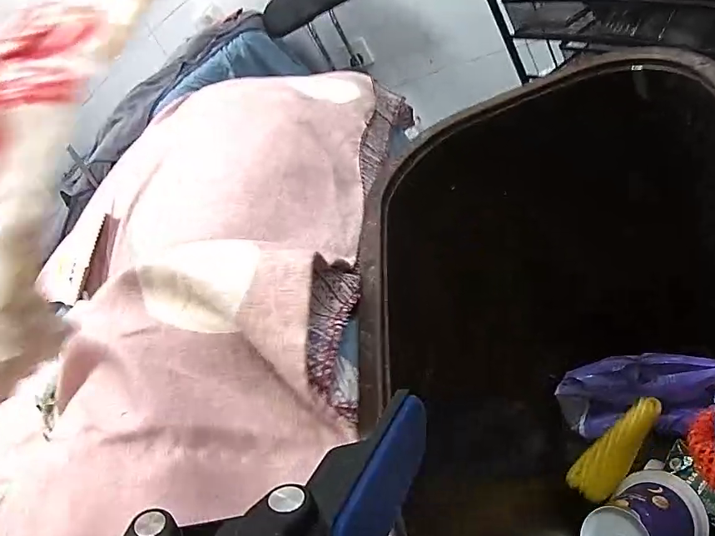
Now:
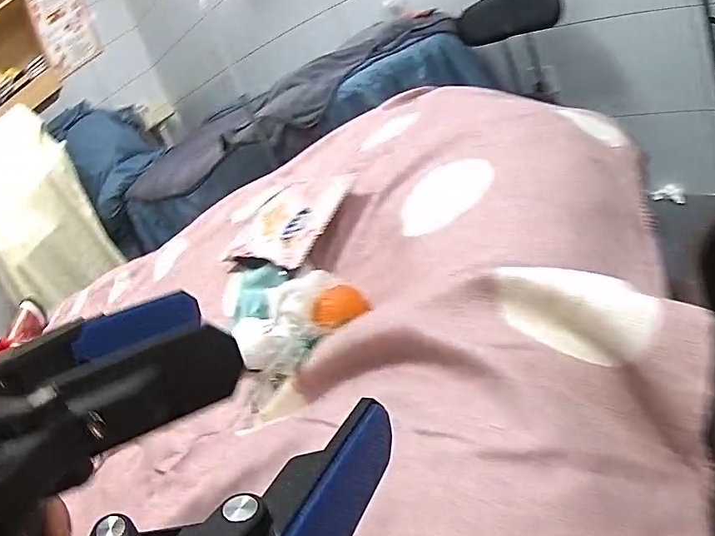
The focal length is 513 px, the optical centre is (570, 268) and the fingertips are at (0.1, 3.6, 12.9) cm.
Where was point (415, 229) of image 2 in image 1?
[140, 239]
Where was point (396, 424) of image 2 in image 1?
[77, 426]
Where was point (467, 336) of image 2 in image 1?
[112, 332]
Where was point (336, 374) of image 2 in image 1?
[69, 393]
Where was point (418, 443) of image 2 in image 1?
[82, 439]
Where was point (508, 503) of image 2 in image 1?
[114, 486]
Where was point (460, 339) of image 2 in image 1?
[106, 337]
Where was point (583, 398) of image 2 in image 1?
[195, 370]
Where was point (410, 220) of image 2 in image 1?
[136, 232]
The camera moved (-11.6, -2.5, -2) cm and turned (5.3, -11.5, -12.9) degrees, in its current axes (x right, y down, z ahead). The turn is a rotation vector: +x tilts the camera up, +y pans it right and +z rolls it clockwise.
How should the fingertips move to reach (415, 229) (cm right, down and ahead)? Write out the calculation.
Same point in image 1: (140, 239)
Lens distortion: too large to triangulate
Depth by eye ≈ 32.1 cm
Right of the camera ≈ -10.0 cm
Down from the camera ≈ -2.5 cm
From the fingertips = (right, down, depth) - fingertips = (-10.0, -2.5, 32.1) - (0.1, 3.6, 12.9) = (-10.1, -6.1, 19.2) cm
Between the fingers? no
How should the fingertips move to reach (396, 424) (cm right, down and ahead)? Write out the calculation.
Same point in image 1: (77, 426)
Lens distortion: too large to triangulate
Depth by eye ≈ 18.1 cm
Right of the camera ≈ -6.6 cm
Down from the camera ≈ 6.0 cm
From the fingertips = (right, down, depth) - fingertips = (-6.6, 6.0, 18.1) - (0.1, 3.6, 12.9) = (-6.7, 2.4, 5.2) cm
Between the fingers? no
